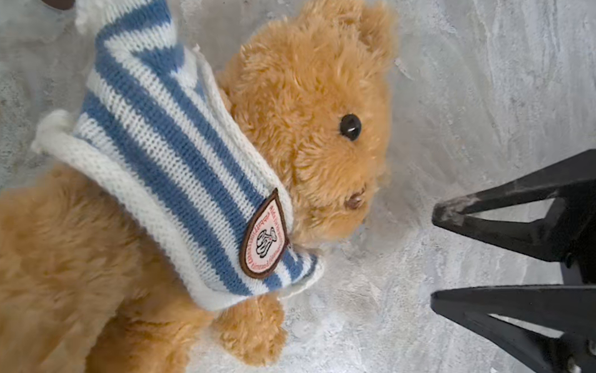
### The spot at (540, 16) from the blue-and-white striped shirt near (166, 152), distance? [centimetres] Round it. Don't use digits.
Forty-eight centimetres

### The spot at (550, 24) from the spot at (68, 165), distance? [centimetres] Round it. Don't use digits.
Fifty-two centimetres

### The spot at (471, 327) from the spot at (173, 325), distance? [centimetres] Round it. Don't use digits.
Fourteen centimetres

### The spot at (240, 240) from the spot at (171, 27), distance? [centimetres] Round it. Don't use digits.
Eight centimetres

